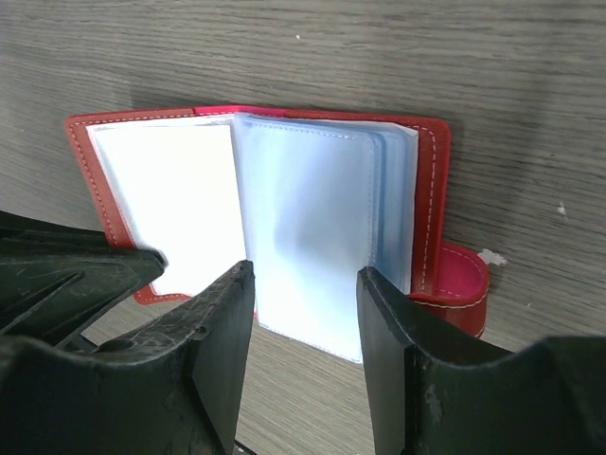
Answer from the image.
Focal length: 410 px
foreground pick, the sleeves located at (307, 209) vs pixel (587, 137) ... Pixel (587, 137).
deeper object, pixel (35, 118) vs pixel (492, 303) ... Pixel (35, 118).
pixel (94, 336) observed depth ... 13.3 inches.
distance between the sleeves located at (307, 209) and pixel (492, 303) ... 2.9 inches.
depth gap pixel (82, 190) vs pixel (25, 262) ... 3.3 inches.
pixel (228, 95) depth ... 6.5 inches.
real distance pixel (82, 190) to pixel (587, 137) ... 10.3 inches.
